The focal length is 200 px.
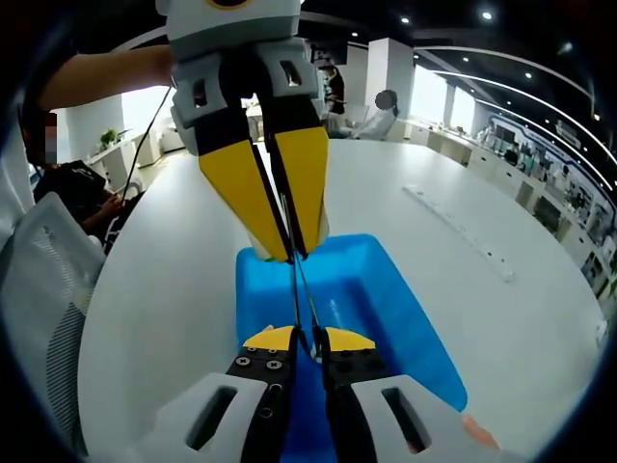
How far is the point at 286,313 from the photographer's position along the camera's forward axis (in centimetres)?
17.1

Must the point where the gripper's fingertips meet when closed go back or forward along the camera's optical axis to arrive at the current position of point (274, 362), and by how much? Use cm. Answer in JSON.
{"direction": "back", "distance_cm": 5.7}

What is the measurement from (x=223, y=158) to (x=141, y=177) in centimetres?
368.0

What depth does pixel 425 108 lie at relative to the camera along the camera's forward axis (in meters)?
3.438

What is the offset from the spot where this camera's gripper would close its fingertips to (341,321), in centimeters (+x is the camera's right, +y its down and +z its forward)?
(2.3, 1.3, 4.1)

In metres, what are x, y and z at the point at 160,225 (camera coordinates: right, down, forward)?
(-0.243, -0.017, 0.266)

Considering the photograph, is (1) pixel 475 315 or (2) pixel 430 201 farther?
(2) pixel 430 201

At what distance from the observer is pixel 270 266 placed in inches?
6.68

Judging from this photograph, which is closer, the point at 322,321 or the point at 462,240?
the point at 322,321

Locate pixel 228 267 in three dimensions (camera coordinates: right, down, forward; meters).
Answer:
(-0.092, 0.035, 0.211)

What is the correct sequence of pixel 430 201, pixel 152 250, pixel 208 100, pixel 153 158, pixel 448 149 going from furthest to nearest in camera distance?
pixel 153 158
pixel 448 149
pixel 430 201
pixel 152 250
pixel 208 100

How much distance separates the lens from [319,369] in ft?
0.430

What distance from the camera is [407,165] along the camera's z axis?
55.5 centimetres

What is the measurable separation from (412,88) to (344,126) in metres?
2.265

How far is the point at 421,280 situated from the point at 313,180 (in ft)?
0.652

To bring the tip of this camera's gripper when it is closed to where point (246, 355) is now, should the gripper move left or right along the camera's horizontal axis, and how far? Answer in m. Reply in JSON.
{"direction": "left", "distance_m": 0.031}

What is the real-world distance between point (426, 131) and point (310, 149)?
3.196 metres

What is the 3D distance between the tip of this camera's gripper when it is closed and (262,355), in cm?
5.8

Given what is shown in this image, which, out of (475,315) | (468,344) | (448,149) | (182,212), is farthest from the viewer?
(448,149)

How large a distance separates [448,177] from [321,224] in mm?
665

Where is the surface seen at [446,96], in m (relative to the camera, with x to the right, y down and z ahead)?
(3.354, -3.428, 3.294)

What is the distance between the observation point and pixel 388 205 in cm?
33.6

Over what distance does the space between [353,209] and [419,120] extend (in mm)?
4807

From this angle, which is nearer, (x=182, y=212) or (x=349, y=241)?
(x=349, y=241)

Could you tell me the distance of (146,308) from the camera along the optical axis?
153mm

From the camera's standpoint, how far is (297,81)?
8.0 cm

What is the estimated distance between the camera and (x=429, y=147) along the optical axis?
7.923ft
